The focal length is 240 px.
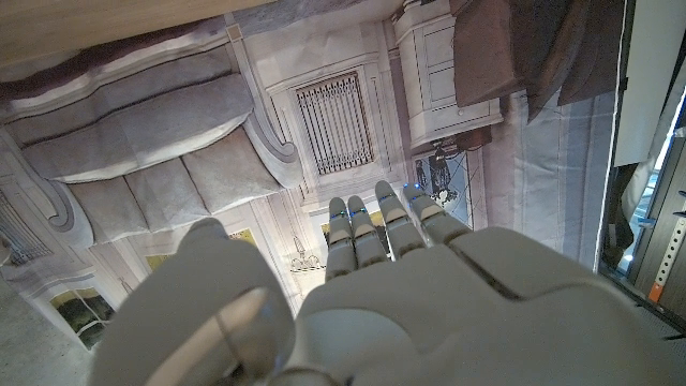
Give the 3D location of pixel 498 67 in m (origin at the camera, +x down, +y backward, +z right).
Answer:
(-0.261, -0.508, 0.341)

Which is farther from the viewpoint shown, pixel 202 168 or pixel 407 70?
pixel 202 168

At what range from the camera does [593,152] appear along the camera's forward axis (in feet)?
1.973

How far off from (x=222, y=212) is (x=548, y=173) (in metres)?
0.847

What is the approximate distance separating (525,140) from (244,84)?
2.196 feet

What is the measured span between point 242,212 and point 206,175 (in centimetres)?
12.0

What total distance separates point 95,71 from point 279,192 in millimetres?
442

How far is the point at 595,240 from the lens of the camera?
0.695 meters

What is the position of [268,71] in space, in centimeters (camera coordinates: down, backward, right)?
(-25.1, -50.6, -14.9)

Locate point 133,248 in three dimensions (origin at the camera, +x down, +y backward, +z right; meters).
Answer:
(0.127, -0.685, -0.591)

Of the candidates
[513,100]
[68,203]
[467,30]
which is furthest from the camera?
[68,203]

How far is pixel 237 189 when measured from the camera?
601mm

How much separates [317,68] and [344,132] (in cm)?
13.5

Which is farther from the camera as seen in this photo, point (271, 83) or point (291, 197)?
point (291, 197)

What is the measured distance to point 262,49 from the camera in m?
0.491

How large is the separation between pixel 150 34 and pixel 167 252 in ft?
1.543

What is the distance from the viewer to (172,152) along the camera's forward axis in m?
0.546

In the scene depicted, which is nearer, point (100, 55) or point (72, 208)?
point (100, 55)

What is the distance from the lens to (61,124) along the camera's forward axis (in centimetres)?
55.6

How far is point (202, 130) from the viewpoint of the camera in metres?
0.539

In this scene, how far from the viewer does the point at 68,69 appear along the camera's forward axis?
1.675ft

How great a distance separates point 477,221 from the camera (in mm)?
655

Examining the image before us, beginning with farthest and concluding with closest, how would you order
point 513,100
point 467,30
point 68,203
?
point 68,203
point 513,100
point 467,30
